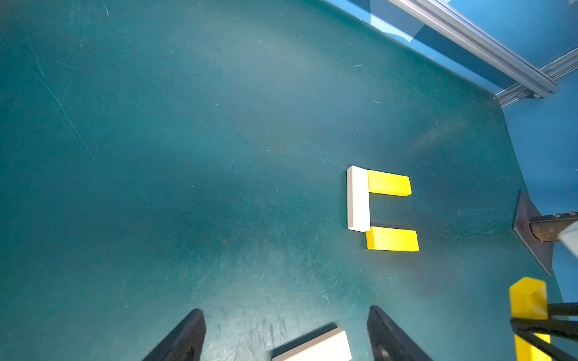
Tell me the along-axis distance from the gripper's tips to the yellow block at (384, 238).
Estimated 15.7 cm.
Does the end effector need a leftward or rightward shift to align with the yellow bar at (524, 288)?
The yellow bar at (524, 288)? right.
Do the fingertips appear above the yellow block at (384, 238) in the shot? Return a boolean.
False.
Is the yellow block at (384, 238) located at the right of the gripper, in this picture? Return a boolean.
True
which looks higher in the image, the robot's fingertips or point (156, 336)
The robot's fingertips are higher in the image.
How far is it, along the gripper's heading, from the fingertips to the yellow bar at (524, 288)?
Around 6.8 cm to go.
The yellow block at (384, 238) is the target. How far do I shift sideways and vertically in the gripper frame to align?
The gripper should go 13.5 cm to the right and 9.8 cm down.
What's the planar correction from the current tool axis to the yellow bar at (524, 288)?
In the end effector's frame, pointing the fingers straight at the yellow bar at (524, 288) calls for a shift of 22.8 cm to the right and 8.0 cm down.
